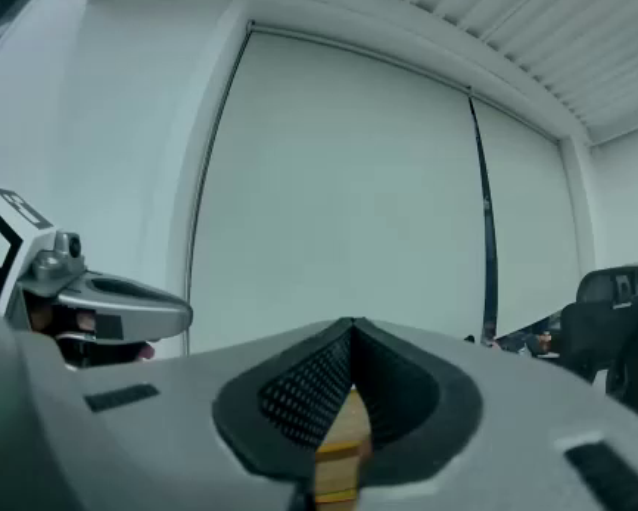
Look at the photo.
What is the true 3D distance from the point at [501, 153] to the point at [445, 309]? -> 140.4 cm.
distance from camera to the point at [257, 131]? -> 99.2 cm.
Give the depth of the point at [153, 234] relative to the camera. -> 66.5 cm.
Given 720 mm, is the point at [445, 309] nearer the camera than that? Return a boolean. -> False
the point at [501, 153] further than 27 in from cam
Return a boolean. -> True
